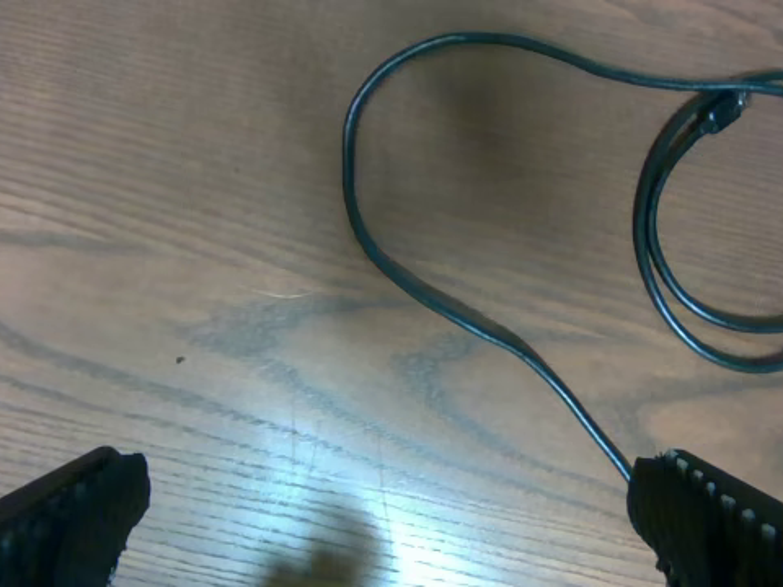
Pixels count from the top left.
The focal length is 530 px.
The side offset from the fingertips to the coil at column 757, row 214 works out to eight inches to the right.
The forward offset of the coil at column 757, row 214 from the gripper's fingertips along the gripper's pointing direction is eight inches.
